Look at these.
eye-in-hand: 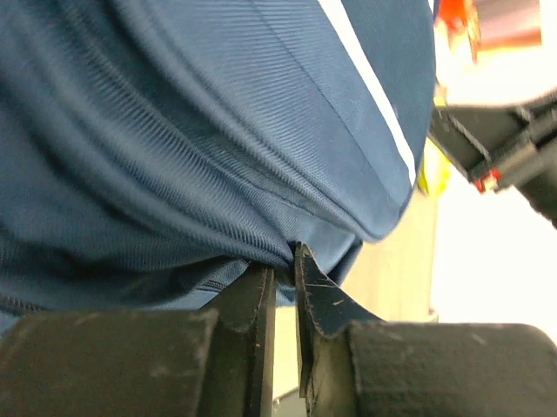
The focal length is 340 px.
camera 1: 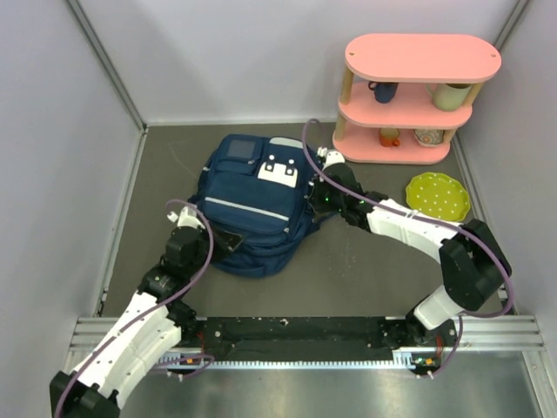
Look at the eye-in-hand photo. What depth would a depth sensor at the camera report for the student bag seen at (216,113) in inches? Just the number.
4.0
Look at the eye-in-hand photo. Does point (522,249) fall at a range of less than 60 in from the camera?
yes
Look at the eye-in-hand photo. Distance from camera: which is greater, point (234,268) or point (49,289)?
point (234,268)
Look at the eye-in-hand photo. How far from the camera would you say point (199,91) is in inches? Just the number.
3.8
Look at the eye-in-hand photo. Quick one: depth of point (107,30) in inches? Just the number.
3.4
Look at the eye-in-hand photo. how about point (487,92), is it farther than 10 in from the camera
yes
